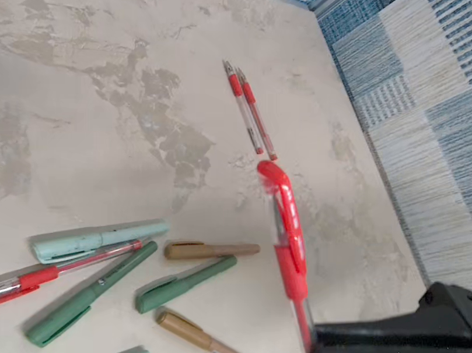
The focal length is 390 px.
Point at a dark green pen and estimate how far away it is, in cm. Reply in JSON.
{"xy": [67, 314], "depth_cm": 30.3}
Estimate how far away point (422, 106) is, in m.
0.764
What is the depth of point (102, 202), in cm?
36.9
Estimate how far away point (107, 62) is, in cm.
43.3
